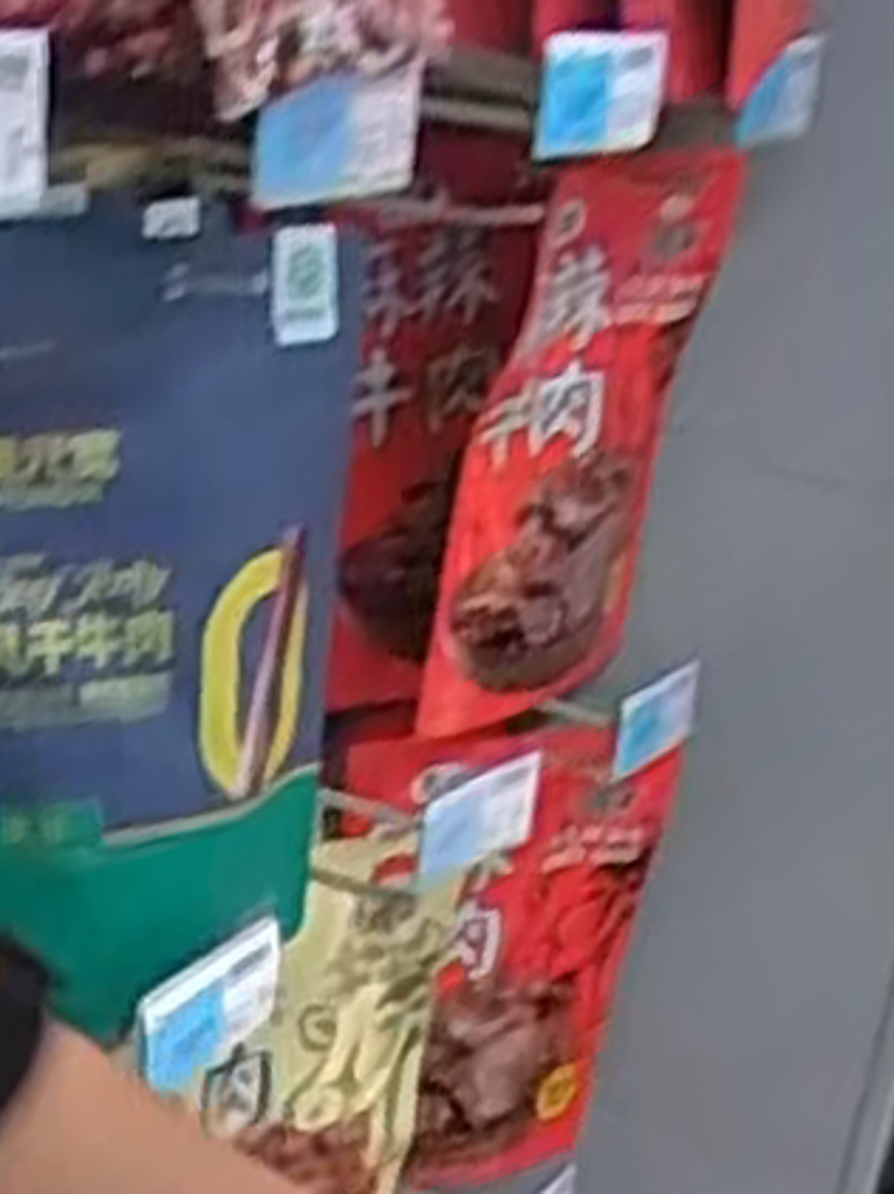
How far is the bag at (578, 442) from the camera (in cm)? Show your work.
Opposite edges: (648, 152), (492, 724)
Real span ≈ 29.6 cm
Apparent span = √((648 − 492)² + (724 − 152)²) = 593 px
Focal length ≈ 2150 px
Depth = focal length × real span ÷ apparent span = 2150 × 29.6 ÷ 593 = 107.3 cm
